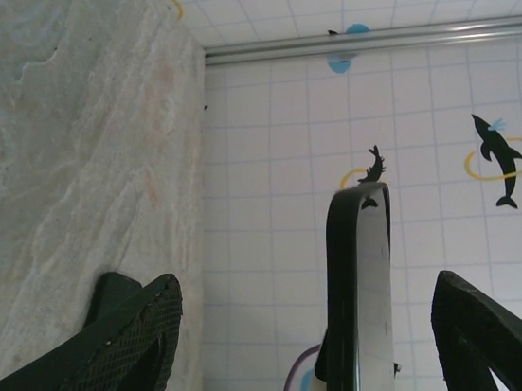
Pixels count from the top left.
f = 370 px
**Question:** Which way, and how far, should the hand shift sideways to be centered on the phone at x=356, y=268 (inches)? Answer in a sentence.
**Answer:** The lateral shift required before the jaws line up with the phone at x=356, y=268 is 0.6 inches right.

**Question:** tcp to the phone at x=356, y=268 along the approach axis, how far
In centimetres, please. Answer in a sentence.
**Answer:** In the pointing direction, the distance still to close between the jaws and the phone at x=356, y=268 is 2.2 centimetres.

